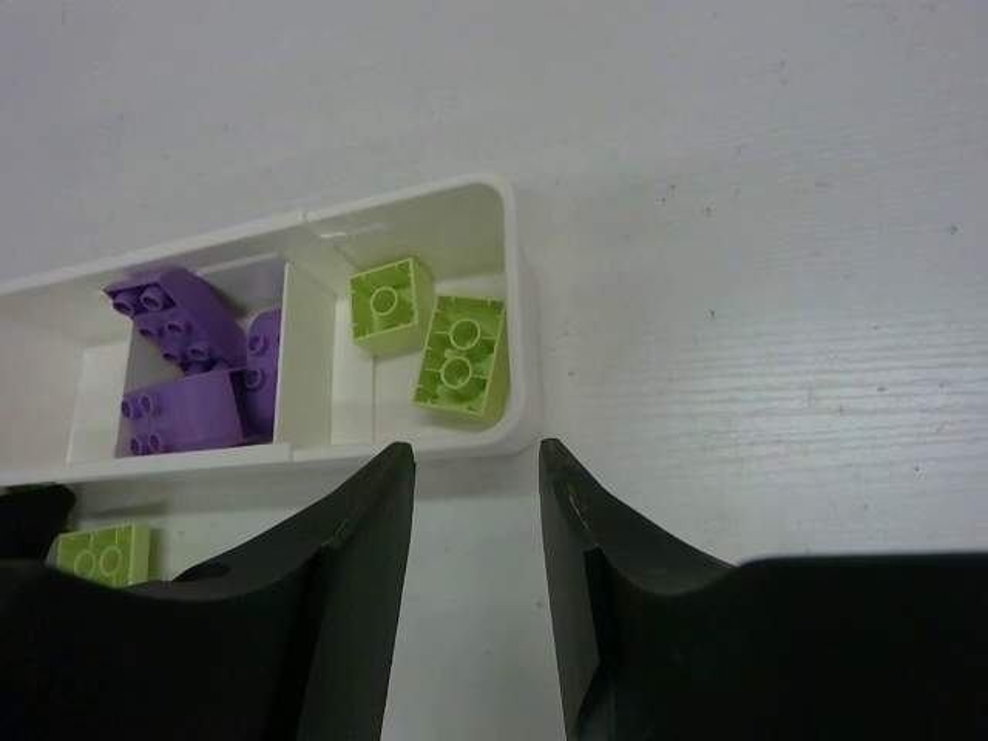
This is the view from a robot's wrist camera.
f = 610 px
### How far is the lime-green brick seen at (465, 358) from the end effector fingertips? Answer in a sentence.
It's 3.7 inches.

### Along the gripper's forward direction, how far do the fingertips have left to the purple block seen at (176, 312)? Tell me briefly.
Close to 4.3 inches.

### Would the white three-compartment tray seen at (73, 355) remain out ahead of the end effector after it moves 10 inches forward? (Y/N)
N

